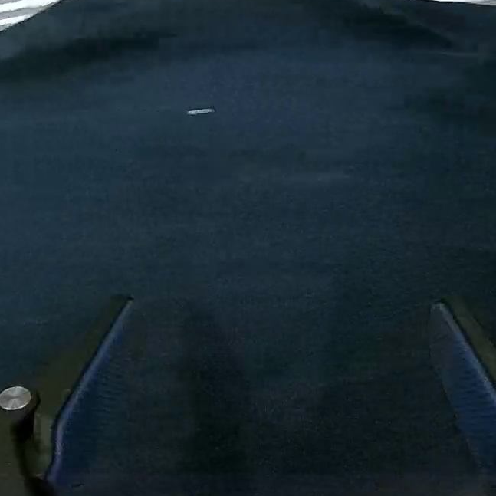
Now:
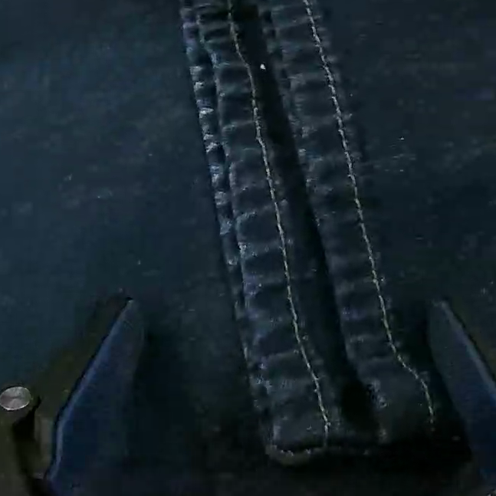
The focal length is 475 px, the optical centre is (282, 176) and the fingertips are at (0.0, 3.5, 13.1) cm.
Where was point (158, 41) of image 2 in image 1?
[333, 63]
